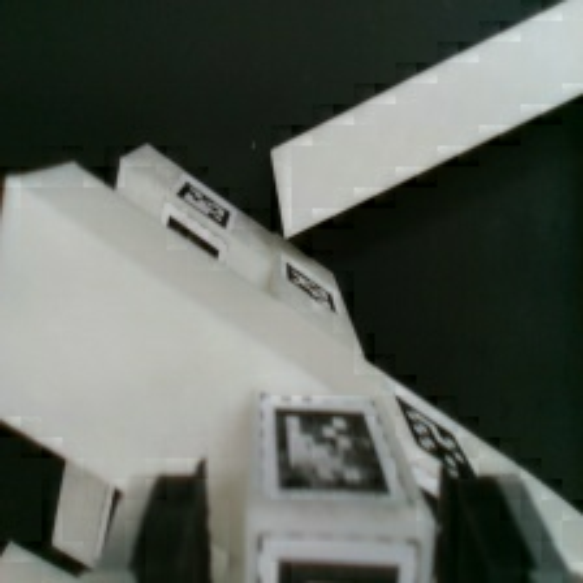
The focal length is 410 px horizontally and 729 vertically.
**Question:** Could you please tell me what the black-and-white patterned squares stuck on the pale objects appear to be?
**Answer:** Printed fiducial-style markers

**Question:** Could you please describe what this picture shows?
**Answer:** A close, slightly blurry view from a gripper shows pale blocks and panels, some bearing black-and-white square markers, against a dark surface.

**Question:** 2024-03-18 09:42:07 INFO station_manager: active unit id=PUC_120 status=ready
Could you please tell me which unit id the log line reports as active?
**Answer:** PUC_120

**Question:** Range to the broad flat panel at column 118, row 313?
**Answer:** Approx. 9.5 cm.

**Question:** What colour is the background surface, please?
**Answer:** The background surface is very dark, almost black.

**Question:** depth of point column 553, row 459 relative to point column 97, row 196, how much more
**Answer:** Approx. 10.7 cm.

**Question:** Work out how far point column 540, row 162 is from the broad flat panel at column 118, row 313.
**Answer:** Approx. 18.0 cm.

